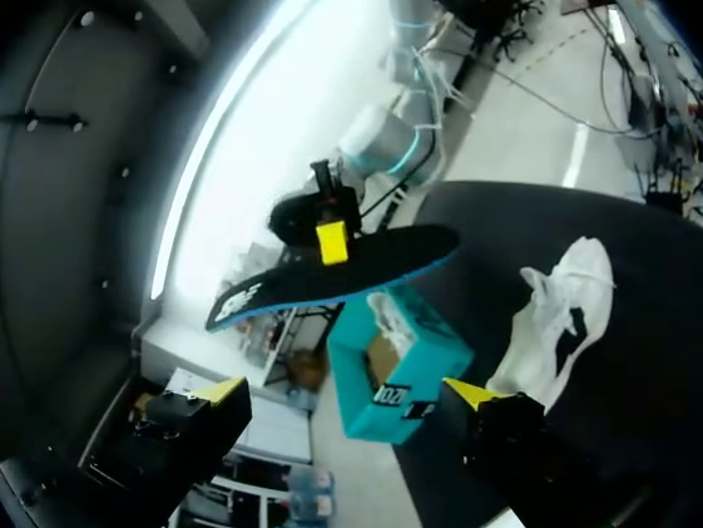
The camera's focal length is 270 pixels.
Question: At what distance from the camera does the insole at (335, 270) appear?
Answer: About 22.2 centimetres

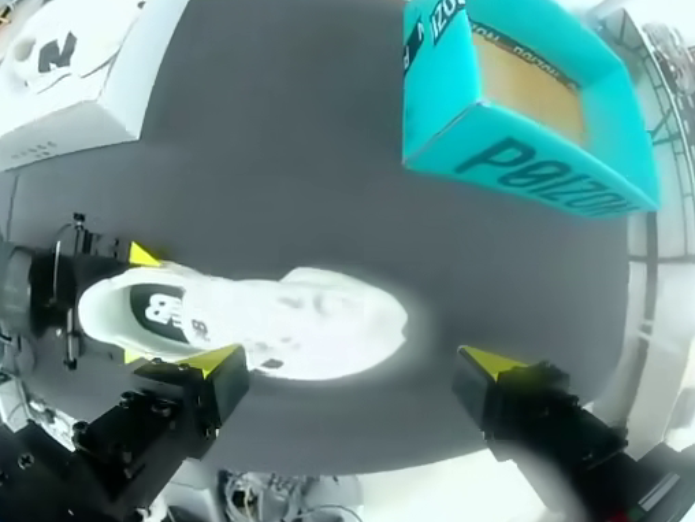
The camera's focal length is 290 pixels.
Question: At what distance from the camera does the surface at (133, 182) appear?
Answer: About 25.8 centimetres

